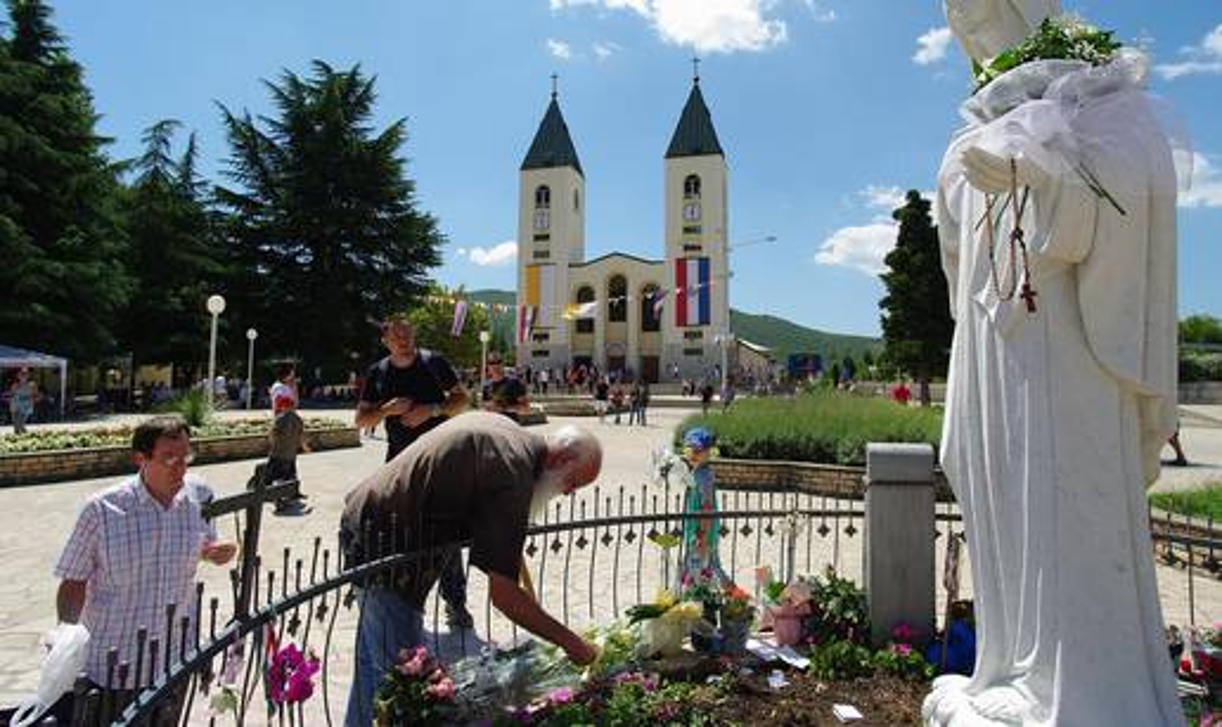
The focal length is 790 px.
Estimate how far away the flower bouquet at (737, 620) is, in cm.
427.0
